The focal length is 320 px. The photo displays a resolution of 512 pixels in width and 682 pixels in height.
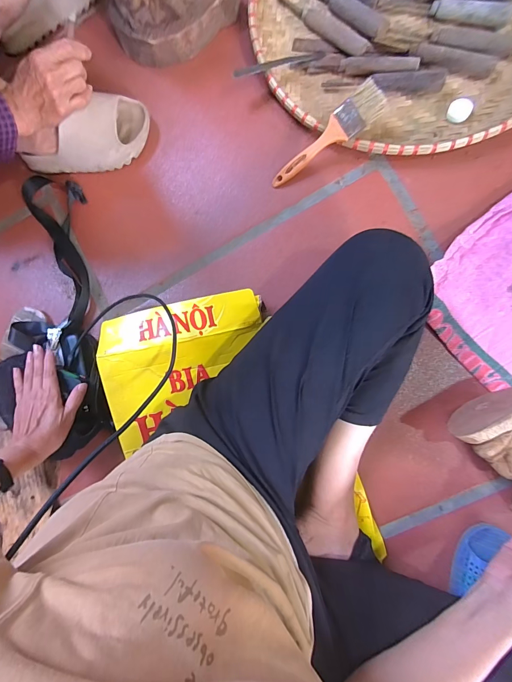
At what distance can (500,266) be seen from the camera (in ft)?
1.630

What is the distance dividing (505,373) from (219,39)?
0.704 m

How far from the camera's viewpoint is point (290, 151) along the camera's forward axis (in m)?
0.541

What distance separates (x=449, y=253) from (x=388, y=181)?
143mm

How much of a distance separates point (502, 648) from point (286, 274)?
50.9 cm

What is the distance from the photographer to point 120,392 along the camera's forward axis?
49.4 centimetres

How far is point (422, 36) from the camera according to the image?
0.523 metres

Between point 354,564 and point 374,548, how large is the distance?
9.5 centimetres

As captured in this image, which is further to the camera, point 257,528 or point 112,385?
point 112,385

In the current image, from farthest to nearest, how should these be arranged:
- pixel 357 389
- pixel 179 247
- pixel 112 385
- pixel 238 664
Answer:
pixel 179 247, pixel 112 385, pixel 357 389, pixel 238 664

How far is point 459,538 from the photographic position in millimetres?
492

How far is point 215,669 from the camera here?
17.5cm

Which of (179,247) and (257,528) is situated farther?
(179,247)

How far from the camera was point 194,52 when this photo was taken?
553mm

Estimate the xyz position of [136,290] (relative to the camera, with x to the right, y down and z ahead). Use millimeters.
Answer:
(-213, -87, 556)

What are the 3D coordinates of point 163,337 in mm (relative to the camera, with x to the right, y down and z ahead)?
(-145, -5, 488)

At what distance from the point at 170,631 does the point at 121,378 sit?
37.9cm

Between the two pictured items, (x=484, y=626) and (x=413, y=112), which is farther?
(x=413, y=112)

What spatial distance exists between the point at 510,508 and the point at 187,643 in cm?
50.9

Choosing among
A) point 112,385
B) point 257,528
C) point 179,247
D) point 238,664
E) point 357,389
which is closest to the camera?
point 238,664

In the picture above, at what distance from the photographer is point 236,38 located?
565mm

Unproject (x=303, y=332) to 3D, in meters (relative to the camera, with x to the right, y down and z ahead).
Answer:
(0.053, -0.009, 0.383)

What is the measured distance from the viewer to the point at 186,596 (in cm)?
18.3
